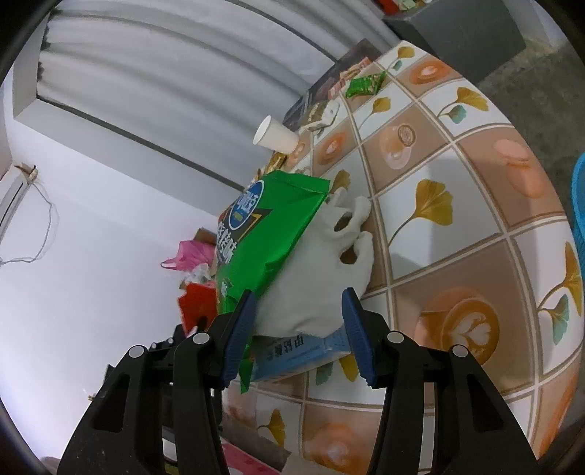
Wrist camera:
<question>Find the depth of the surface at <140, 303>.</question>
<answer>roughly 125.6cm</answer>
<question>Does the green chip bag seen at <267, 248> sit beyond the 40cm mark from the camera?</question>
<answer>nope</answer>
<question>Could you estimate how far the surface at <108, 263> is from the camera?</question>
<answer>roughly 118.7cm</answer>
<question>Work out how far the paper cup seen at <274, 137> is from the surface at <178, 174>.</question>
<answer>roughly 106.4cm</answer>
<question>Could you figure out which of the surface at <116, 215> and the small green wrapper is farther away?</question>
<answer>the surface at <116, 215></answer>
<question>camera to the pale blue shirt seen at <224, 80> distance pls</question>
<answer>not in this picture</answer>
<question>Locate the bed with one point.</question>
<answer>not found</answer>
